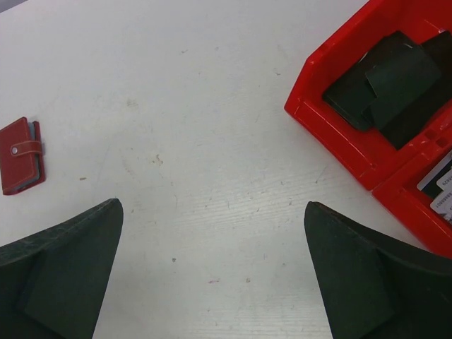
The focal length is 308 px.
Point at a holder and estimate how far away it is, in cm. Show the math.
Position in the image: (20, 156)
Endpoints: (16, 121), (24, 190)
Span in pixels = sqrt((24 - 16)^2 + (190 - 121)^2) = 69 px
Real span: about 11.2 cm
Distance = focal length * real span / span in pixels = 308 * 11.2 / 69 = 50.0 cm
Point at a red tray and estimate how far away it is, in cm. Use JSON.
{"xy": [334, 138], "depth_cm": 29.2}
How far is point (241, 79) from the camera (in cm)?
38.2
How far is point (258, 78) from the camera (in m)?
0.374
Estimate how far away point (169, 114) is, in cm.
41.0
